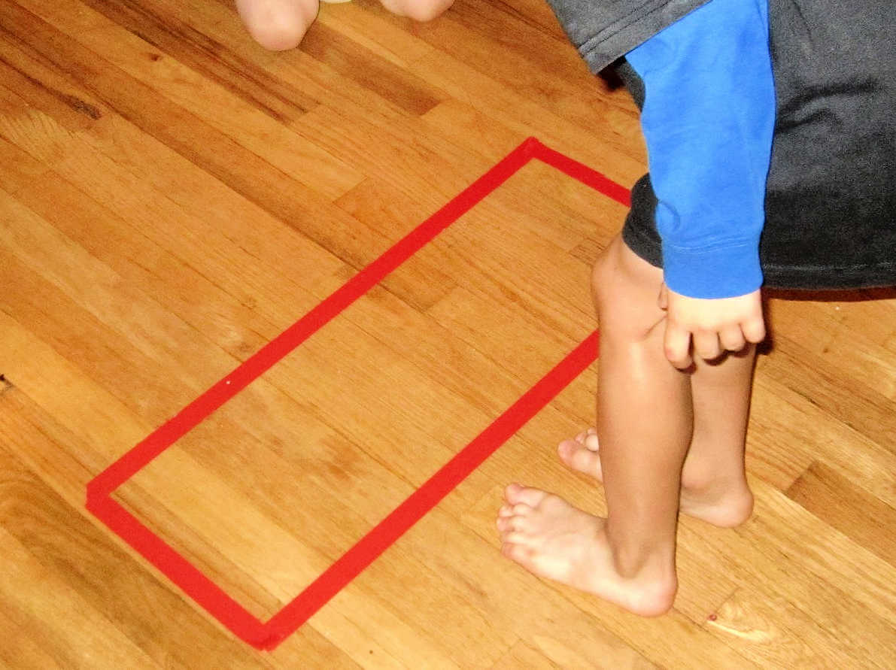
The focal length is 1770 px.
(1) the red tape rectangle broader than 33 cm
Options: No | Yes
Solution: No
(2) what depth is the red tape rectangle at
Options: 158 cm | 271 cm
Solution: 158 cm
